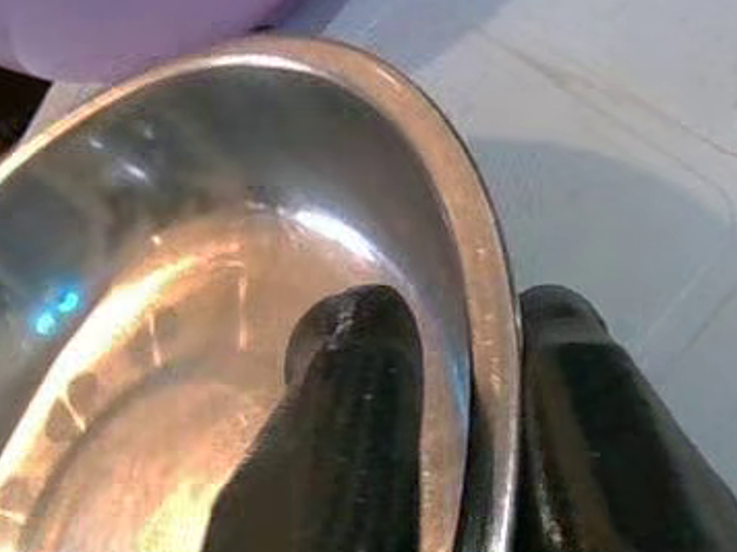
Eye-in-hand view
From the camera, pixel (646, 191) is more distant than pixel (715, 391) by 23 mm.
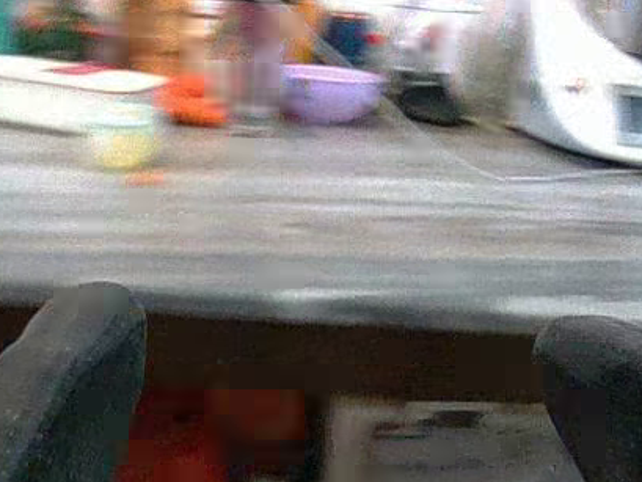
From the camera, pixel (460, 68) is more distant than pixel (636, 27) by 140 mm.
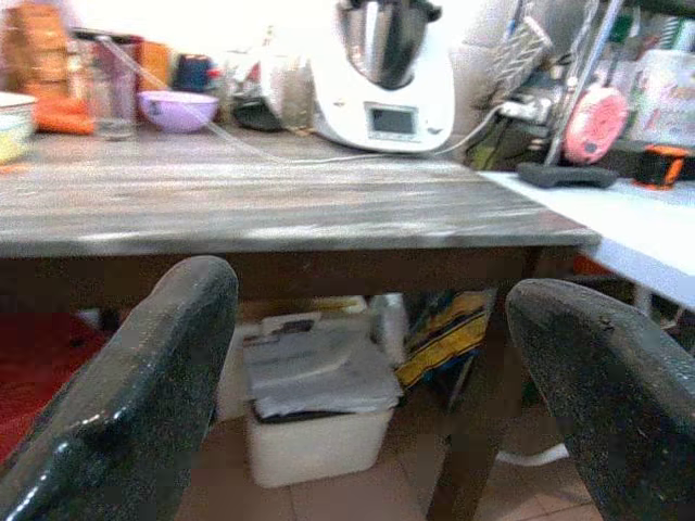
From the camera, pixel (378, 401) is more distant than pixel (624, 419) by 842 mm.
